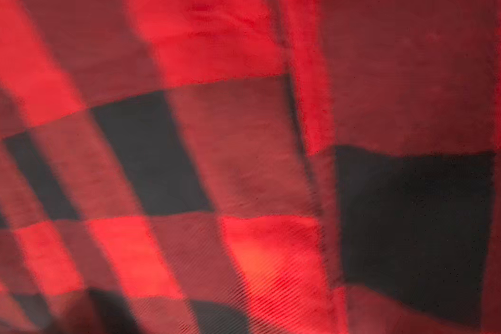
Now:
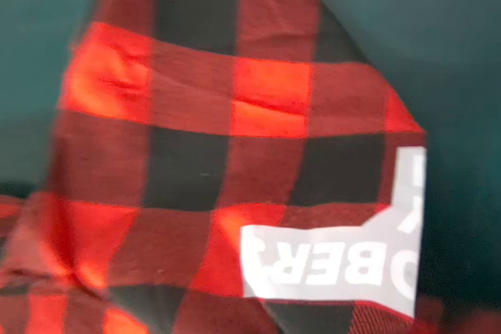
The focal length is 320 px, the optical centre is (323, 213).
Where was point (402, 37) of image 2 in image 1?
out of view
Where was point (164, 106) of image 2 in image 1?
out of view
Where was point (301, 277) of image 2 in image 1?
out of view
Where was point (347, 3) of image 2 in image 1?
out of view
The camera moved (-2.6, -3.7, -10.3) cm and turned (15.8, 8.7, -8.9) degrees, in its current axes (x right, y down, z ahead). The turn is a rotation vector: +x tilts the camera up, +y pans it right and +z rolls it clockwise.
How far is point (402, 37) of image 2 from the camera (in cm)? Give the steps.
In image 1: out of view, so can't triangulate
Estimated depth ≈ 16.0 cm
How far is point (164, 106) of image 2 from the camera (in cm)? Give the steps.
In image 1: out of view, so can't triangulate
Estimated depth ≈ 17.0 cm
